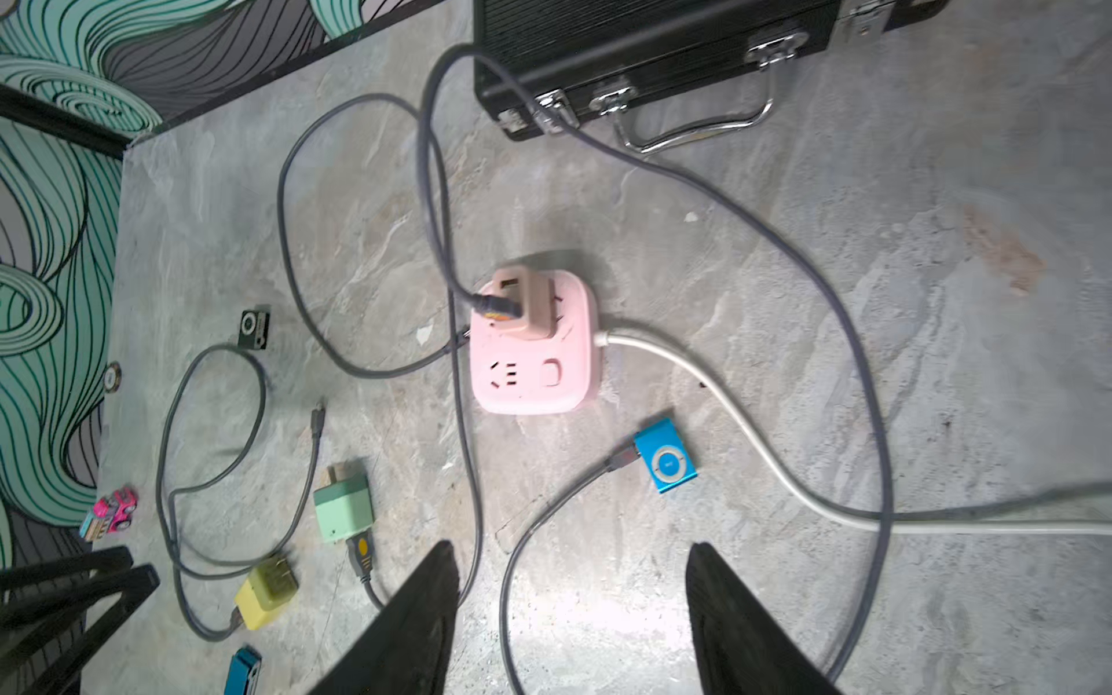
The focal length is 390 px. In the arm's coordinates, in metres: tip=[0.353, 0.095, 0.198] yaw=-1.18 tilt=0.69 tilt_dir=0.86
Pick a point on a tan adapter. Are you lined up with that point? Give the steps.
Tan adapter: at (523, 301)
Spot straight below the gripper: (661, 461)
Offset right in the image ≈ -0.074 m
Offset up in the image ≈ 0.094 m
Image right, in the arm's axes = (cos(yaw), sin(yaw)) = (cos(-1.18), sin(-1.18)) = (0.381, -0.925)
Image up, in the arm's axes = (-sin(yaw), cos(yaw)) = (0.925, 0.381)
Move = offset right · image right + offset up · image up = -0.074 · (0.381, -0.925) + 0.094 · (0.925, 0.381) = (0.059, 0.104) m
Goal = tip + move = (0.353, 0.095) + (0.059, 0.104) = (0.412, 0.199) m
Distance to move = √(0.059² + 0.104²) = 0.120 m
Lined up (within 0.02 m)? 0.120 ≥ 0.02, so no
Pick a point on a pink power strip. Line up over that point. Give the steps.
Pink power strip: at (542, 379)
Spot straight below the gripper: (661, 461)
Offset right in the image ≈ -0.080 m
Offset up in the image ≈ 0.052 m
Image right, in the arm's axes = (cos(yaw), sin(yaw)) = (cos(-1.18), sin(-1.18)) = (0.381, -0.925)
Image up, in the arm's axes = (-sin(yaw), cos(yaw)) = (0.925, 0.381)
Move = offset right · image right + offset up · image up = -0.080 · (0.381, -0.925) + 0.052 · (0.925, 0.381) = (0.018, 0.094) m
Goal = tip + move = (0.353, 0.095) + (0.018, 0.094) = (0.371, 0.189) m
Distance to move = √(0.018² + 0.094²) = 0.096 m
Lined up already (within 0.02 m)? 0.096 ≥ 0.02, so no
